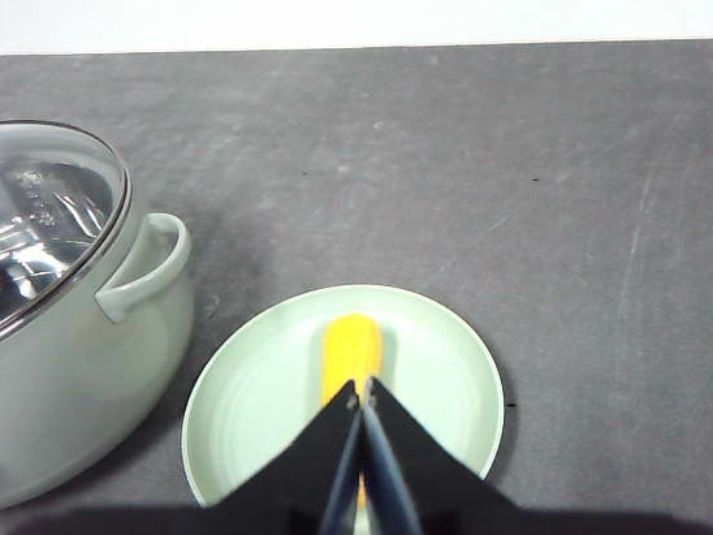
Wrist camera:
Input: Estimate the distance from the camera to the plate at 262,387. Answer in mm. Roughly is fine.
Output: 403
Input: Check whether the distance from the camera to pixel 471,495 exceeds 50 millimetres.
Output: Yes.
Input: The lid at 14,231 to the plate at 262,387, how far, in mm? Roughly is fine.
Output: 228
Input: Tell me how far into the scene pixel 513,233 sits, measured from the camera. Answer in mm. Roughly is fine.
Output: 488
